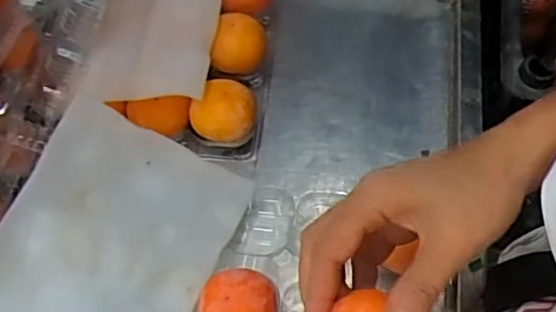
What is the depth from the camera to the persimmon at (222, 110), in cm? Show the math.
Edge pixels: (188, 110), (256, 110)
Real size parallel to the image plane: about 5.6 cm
Size in pixels = 256 - 188 = 68 px
Focal length: about 580 px
Distance from the camera = focal length * real size / size in pixels = 580 * 5.6 / 68 = 47.8 cm
